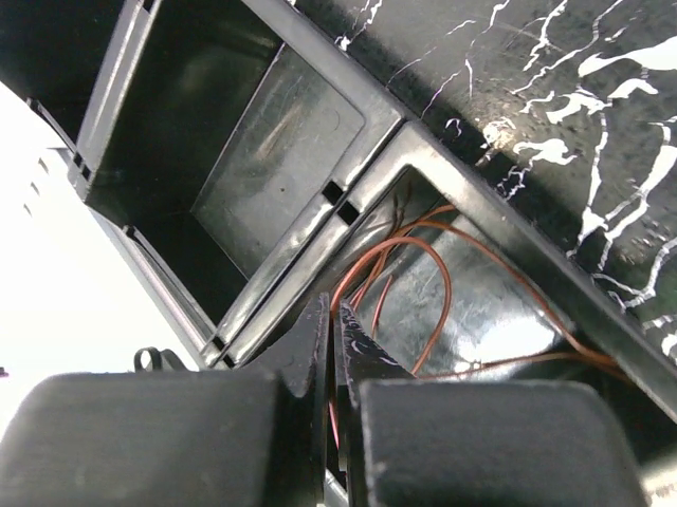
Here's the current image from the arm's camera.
* **less depth (the surface at (x=655, y=264) vs the surface at (x=433, y=60)):** The surface at (x=655, y=264)
* **nearest to cam (the surface at (x=395, y=306)|the surface at (x=2, y=348)):** The surface at (x=395, y=306)
* **lens-to-surface at (x=32, y=341) distance:** 44.3 centimetres
* **sensor-to-surface at (x=43, y=287) distance:** 41.0 centimetres
* **the surface at (x=596, y=17) range from camera:** 15.7 centimetres
